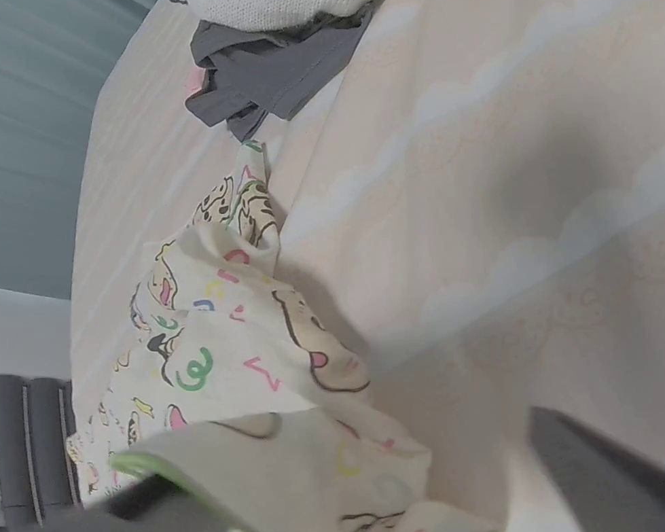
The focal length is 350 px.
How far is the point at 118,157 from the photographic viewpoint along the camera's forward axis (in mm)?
492

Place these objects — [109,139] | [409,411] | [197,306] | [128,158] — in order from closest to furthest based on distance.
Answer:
1. [409,411]
2. [197,306]
3. [128,158]
4. [109,139]

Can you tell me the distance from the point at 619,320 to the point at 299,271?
131 mm

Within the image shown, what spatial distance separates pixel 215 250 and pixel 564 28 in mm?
172

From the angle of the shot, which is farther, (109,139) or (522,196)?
(109,139)

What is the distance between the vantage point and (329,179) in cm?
16.7

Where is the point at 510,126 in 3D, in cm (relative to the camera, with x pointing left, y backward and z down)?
(-6.5, -11.2, -5.1)

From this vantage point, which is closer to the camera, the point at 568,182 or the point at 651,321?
the point at 651,321

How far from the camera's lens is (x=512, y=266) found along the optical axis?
105mm

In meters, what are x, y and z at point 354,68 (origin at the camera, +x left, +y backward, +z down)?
(-0.009, -0.170, -0.104)

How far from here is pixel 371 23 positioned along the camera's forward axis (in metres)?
0.170

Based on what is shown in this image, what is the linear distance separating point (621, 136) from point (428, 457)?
12.5cm

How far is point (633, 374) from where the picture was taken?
7.6 cm

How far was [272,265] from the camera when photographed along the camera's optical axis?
0.574ft

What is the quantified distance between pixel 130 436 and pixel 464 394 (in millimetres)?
308

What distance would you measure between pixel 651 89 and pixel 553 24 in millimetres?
50

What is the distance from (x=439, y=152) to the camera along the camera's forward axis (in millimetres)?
130

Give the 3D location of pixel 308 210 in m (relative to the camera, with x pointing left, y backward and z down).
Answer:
(0.012, -0.172, -0.027)

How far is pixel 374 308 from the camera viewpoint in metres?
0.137

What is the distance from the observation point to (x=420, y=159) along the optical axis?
135mm

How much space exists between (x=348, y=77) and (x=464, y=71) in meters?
0.067

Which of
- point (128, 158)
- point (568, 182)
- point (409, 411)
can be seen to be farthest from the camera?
point (128, 158)

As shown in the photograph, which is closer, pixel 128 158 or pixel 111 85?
pixel 128 158
